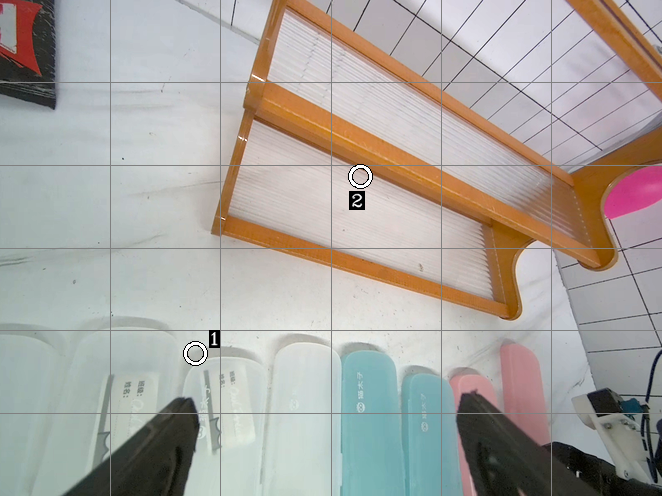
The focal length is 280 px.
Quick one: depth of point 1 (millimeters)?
Maybe 260 mm.
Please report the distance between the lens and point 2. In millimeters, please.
Depth: 443 mm.
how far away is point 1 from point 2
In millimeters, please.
Looks like 323 mm.
